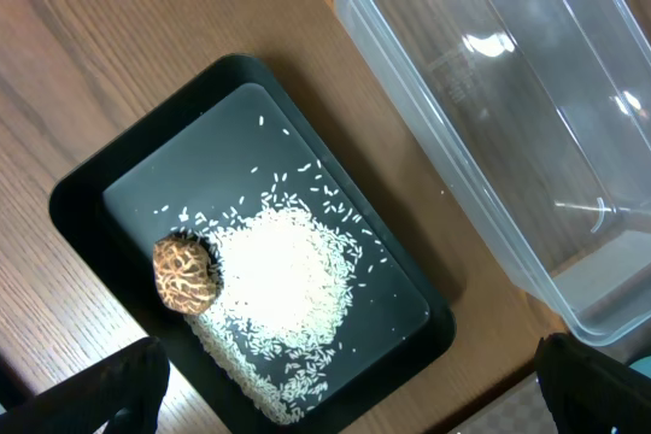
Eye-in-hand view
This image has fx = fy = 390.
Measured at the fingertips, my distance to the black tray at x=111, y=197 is 0.30 meters.
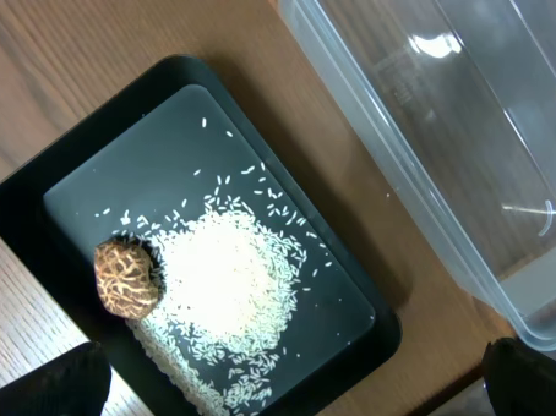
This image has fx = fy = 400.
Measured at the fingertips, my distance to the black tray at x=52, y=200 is 0.30 meters.
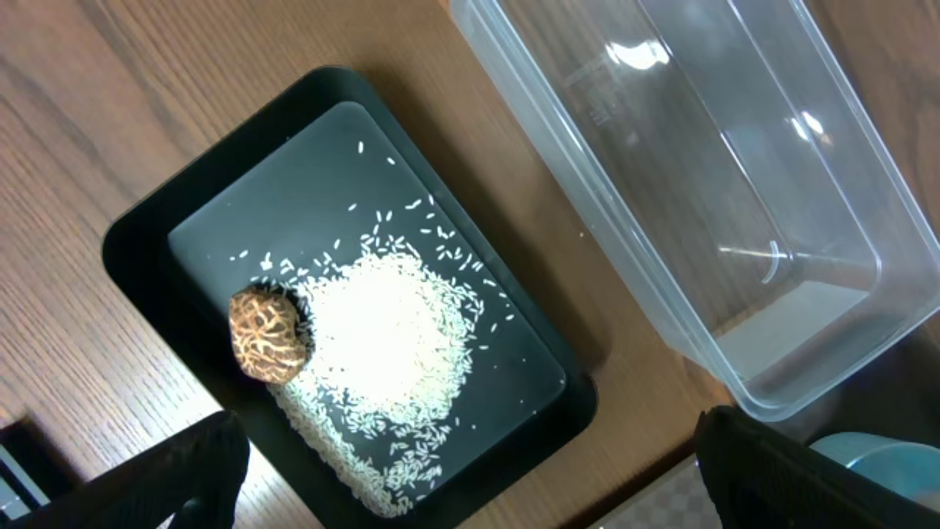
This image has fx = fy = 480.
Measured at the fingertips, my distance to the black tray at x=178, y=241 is 0.30 meters.
